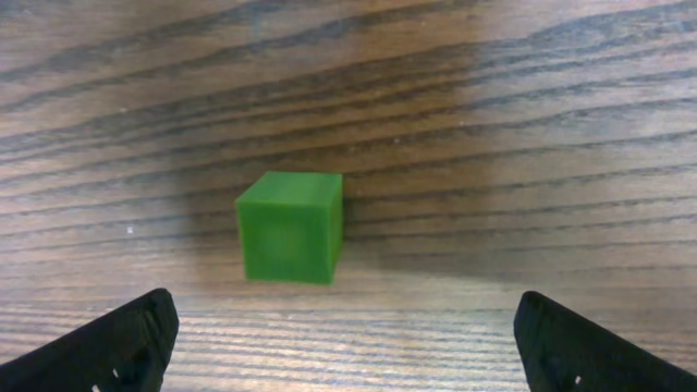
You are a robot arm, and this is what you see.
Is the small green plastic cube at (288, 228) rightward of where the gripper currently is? No.
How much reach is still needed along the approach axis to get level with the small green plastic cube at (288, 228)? About 1.0 cm.
